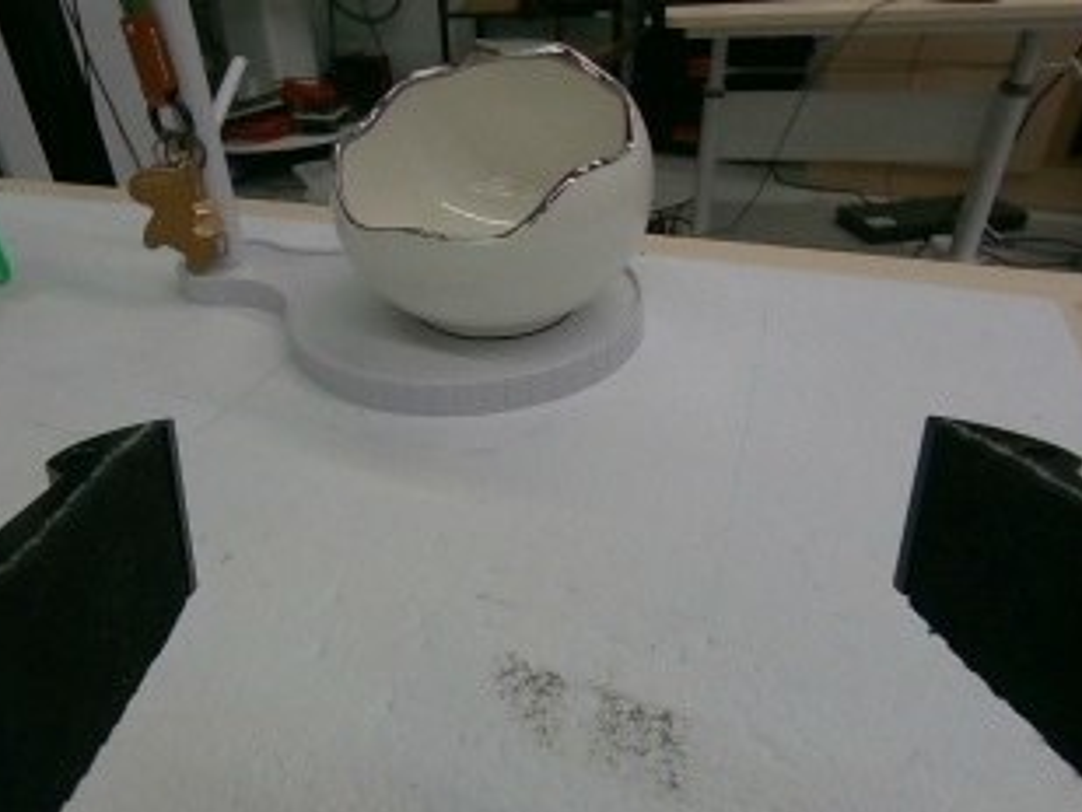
Query: Would the white bowl make it through a 7 cm-wide passage? Answer yes or no.
Result: No.
Query: please estimate depth for the white bowl
Use centimetres.
Result: 35.8 cm.
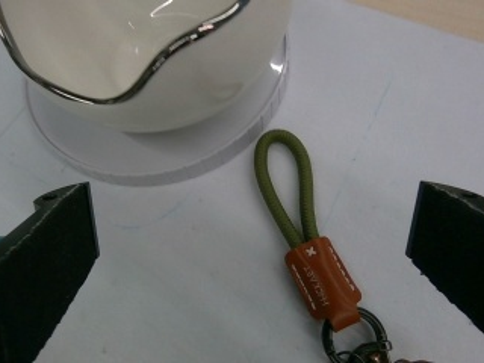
Query: Would the tag make it through a 4 cm-wide passage? Answer yes or no.
Result: Yes.
Query: please estimate depth for the tag
Use centimetres.
Result: 14.4 cm.
